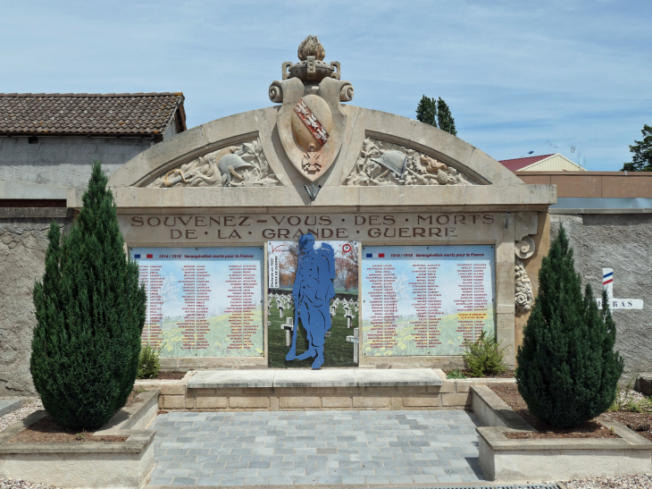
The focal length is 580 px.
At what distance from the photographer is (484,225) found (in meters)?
9.77

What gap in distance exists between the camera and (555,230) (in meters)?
9.76

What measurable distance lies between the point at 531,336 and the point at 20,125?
15.5m

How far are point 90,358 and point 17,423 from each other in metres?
1.43

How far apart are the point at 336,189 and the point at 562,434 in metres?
4.94

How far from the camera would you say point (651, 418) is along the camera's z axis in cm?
741

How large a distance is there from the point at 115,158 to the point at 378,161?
10005 mm

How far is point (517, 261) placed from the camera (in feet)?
32.1

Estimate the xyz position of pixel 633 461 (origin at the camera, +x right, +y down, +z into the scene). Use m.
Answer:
(3.19, 2.25, 6.06)

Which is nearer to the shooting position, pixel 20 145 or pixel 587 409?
pixel 587 409

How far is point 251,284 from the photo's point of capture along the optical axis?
977 cm

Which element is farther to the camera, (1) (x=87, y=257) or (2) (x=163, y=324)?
(2) (x=163, y=324)

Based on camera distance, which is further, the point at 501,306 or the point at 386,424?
the point at 501,306

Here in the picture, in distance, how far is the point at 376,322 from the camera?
32.1ft

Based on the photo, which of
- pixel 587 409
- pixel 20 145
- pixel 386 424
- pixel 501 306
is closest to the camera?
pixel 587 409

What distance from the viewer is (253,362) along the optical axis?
976cm

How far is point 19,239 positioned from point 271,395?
15.1 feet

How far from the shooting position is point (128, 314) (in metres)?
6.98

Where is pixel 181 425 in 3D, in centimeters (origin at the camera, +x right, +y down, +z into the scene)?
(-199, 250, 807)

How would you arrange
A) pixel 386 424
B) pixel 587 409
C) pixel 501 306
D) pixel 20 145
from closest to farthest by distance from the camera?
pixel 587 409 → pixel 386 424 → pixel 501 306 → pixel 20 145

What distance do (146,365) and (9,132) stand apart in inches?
414

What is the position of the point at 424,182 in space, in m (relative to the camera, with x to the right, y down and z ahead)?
(1.61, -1.01, 9.56)

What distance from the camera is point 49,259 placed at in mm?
6742
